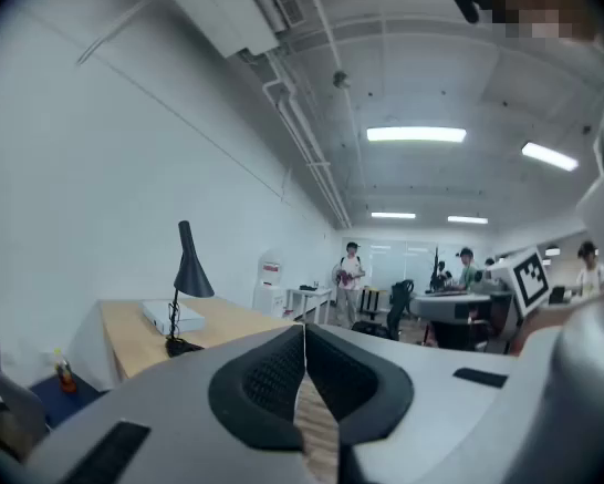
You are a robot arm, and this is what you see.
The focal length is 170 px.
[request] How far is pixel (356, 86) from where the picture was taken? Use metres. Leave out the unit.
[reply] 1.72
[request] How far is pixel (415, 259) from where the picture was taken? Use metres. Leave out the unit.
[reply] 4.42
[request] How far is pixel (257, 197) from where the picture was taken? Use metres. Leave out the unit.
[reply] 1.94
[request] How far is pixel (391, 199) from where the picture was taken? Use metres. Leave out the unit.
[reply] 4.56
